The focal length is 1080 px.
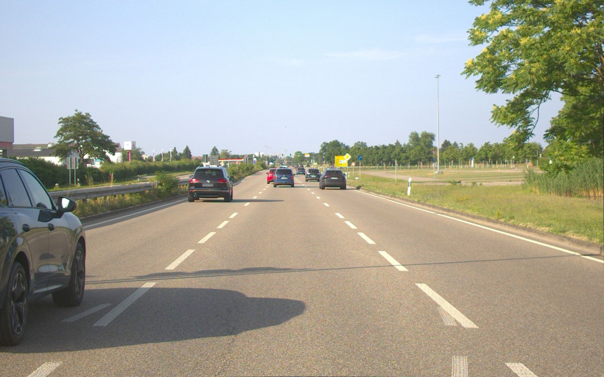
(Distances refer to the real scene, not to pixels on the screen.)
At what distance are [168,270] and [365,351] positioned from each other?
7.46m

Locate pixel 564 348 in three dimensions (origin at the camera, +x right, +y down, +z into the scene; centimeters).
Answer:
(232, 143, 942)

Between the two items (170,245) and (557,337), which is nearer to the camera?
(557,337)

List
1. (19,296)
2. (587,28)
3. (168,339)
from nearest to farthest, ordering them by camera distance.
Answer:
1. (19,296)
2. (168,339)
3. (587,28)

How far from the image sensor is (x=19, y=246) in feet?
29.1

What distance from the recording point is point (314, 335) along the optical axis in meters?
10.0

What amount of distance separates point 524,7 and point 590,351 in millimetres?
24945

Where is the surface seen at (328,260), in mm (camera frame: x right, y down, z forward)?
(475, 1273, 18094)

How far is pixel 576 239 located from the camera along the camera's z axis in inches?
886

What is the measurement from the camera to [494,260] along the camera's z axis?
18.7 meters

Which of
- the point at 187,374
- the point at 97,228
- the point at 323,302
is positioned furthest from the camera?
the point at 97,228

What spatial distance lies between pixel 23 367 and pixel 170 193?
137 feet

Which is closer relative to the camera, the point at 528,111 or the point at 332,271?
the point at 332,271

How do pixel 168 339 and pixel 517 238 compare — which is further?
pixel 517 238

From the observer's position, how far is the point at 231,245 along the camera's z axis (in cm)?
2145

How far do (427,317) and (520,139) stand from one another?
28281 mm

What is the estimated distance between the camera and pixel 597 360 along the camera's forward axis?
8.87 m

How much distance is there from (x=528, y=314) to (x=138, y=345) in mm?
4508

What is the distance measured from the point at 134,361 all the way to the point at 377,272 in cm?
803

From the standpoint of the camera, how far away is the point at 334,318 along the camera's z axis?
36.4 feet

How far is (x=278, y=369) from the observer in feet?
27.1

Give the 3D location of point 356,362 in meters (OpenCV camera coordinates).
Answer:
(0.45, 1.41, 8.59)

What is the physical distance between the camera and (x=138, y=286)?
1404cm
